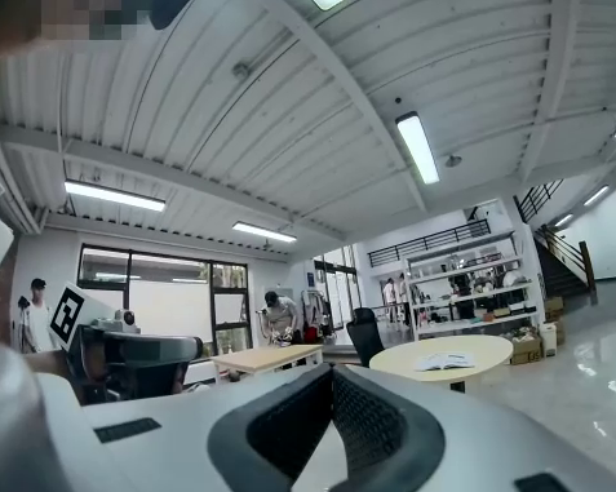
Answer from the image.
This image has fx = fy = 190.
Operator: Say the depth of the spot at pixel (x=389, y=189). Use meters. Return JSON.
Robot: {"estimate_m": 2.95}
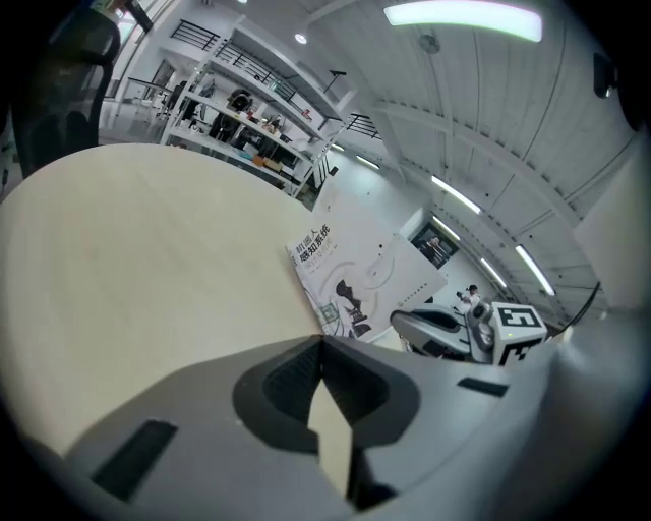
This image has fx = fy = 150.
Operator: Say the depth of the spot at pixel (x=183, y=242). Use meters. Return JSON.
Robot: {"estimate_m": 0.18}
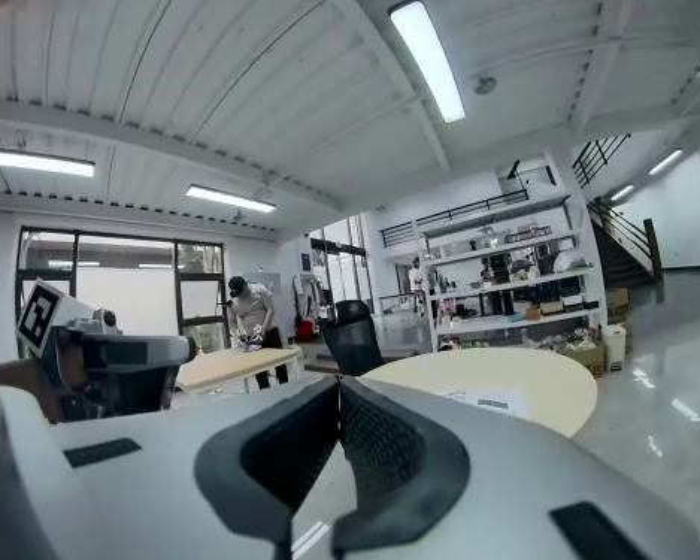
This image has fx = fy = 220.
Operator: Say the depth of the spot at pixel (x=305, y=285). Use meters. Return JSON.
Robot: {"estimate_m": 5.13}
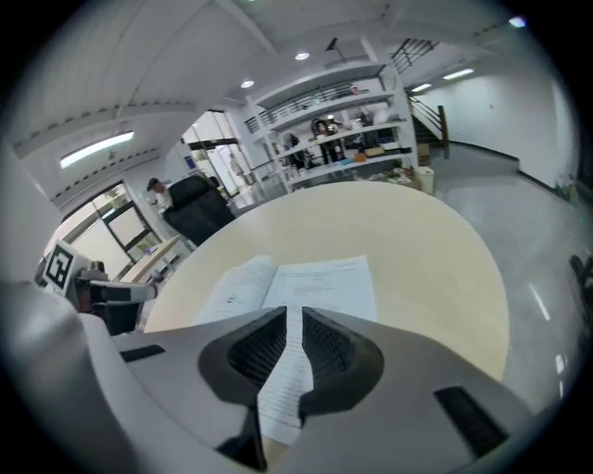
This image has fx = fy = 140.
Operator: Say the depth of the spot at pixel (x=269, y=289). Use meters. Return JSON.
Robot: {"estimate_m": 0.25}
